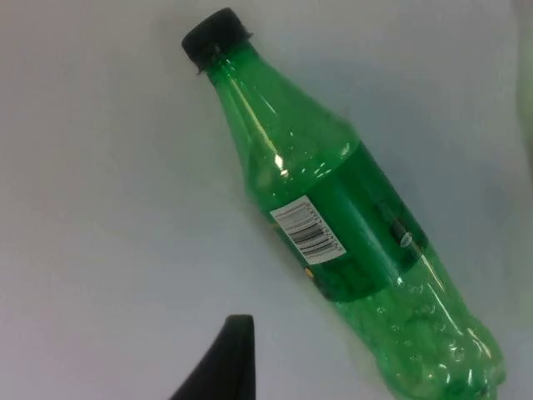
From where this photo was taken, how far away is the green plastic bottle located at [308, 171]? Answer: 232mm
